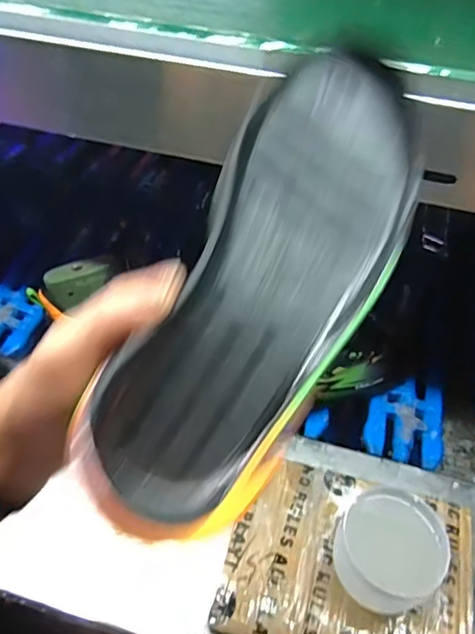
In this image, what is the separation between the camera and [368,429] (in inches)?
26.39

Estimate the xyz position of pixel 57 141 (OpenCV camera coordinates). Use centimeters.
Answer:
(-35.4, -34.5, 105.1)

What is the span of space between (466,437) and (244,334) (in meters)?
0.647

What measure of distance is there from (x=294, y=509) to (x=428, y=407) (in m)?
0.260

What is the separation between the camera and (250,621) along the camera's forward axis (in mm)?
482

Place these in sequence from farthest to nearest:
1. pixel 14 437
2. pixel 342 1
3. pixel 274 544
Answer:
pixel 274 544
pixel 342 1
pixel 14 437

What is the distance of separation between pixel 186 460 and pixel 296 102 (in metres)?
0.182

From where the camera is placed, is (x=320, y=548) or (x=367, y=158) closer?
(x=367, y=158)

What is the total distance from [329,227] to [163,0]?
1.049 feet

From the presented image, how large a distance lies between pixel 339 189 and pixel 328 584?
15.60 inches

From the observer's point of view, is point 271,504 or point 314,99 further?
point 271,504

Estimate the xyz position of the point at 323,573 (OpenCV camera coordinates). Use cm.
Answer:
(8.4, 24.9, 51.2)

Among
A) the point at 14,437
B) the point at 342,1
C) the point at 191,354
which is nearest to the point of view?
the point at 191,354

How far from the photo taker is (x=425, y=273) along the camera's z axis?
901 millimetres

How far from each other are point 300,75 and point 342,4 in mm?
266

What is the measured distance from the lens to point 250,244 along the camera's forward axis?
25.3 centimetres

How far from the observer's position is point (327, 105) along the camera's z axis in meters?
0.276

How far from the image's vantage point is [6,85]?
40.91 inches

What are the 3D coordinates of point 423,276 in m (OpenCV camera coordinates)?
(0.315, -0.068, 0.897)

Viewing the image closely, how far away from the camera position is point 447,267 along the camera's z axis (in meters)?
0.913

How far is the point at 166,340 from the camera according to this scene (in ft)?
0.763

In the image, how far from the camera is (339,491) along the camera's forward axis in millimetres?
570

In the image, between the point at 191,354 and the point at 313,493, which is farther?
the point at 313,493
